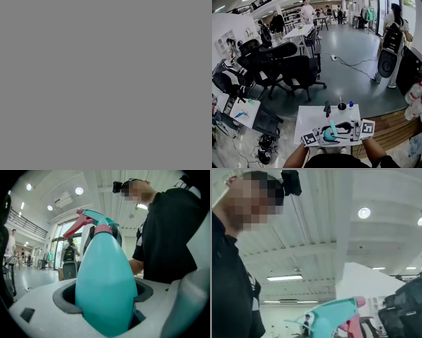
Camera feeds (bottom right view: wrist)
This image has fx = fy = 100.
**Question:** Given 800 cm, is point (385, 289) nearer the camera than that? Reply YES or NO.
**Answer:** YES.

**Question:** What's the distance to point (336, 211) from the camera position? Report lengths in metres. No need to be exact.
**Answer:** Roughly 1.57 m.

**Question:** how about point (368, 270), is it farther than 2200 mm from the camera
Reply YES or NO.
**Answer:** YES.

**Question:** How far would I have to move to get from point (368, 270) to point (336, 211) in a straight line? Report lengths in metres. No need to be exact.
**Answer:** Roughly 3.27 m.

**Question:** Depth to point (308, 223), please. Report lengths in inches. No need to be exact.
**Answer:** Roughly 77 in.

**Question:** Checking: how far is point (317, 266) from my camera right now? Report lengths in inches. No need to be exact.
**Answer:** Roughly 122 in.

